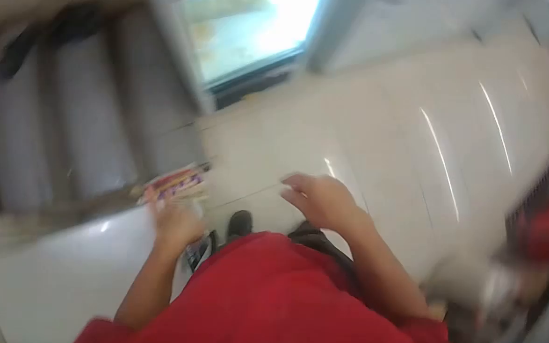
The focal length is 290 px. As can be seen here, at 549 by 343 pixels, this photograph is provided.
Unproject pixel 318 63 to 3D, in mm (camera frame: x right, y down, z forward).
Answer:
(238, -540, 1389)

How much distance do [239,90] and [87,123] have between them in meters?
0.726

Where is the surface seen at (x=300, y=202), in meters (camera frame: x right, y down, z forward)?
(0.043, 0.052, 0.478)

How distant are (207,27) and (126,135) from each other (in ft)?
2.013

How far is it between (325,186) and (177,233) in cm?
29.1

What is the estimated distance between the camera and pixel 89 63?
1.067 metres

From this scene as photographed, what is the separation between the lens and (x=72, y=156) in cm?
98.7

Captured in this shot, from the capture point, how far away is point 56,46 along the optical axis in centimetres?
95.8

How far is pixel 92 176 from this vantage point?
101.7 cm

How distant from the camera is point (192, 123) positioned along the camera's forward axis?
1346mm

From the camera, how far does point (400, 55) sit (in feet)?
4.600

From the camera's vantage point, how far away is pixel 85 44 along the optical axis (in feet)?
3.444

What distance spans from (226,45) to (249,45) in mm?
123

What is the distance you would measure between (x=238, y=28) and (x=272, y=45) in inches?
11.45

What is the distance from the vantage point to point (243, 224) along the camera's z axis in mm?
1365

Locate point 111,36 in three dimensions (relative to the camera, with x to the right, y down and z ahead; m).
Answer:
(-0.775, -0.657, 1.115)

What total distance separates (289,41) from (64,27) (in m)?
1.104

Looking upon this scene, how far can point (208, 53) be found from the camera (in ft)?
3.313
